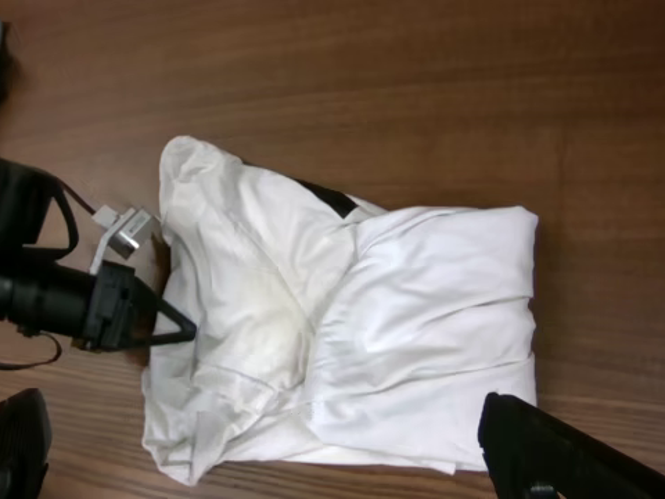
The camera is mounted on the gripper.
the white cloth located at <356, 309> distance from fingertips	26.1 cm
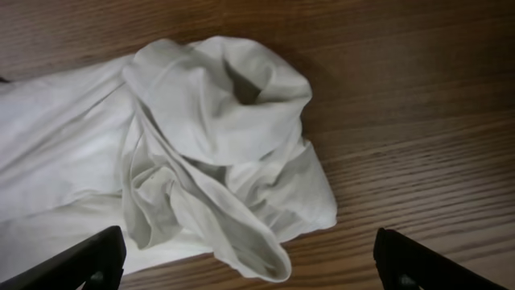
the white cloth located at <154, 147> distance from fingertips	11.8 cm
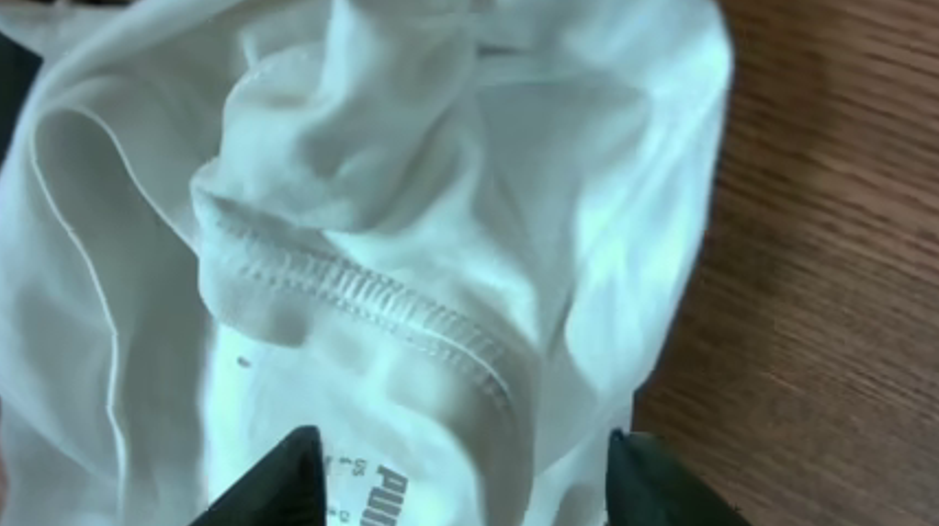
the garment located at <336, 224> distance from fingertips	4.6 cm
